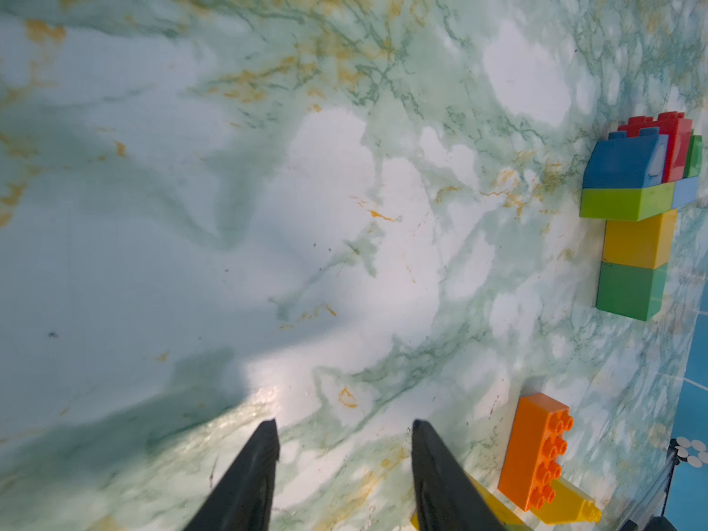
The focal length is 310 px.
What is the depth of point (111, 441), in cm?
8.8
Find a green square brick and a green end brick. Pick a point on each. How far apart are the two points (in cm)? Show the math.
Green square brick: pixel (613, 204), depth ≈ 20.1 cm
Green end brick: pixel (632, 287), depth ≈ 23.7 cm
Gap across the image ≈ 7.0 cm
Depth gap = 23.7 - 20.1 = 3.6 cm
Distance = √(gap across the image² + depth gap²) = √(7.0² + 3.6²) = 7.9 cm
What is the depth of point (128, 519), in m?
0.094
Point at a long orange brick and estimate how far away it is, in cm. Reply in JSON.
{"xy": [542, 422], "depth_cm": 20.1}
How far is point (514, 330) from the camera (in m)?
0.195
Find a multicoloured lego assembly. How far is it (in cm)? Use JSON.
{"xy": [644, 167], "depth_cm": 18.6}
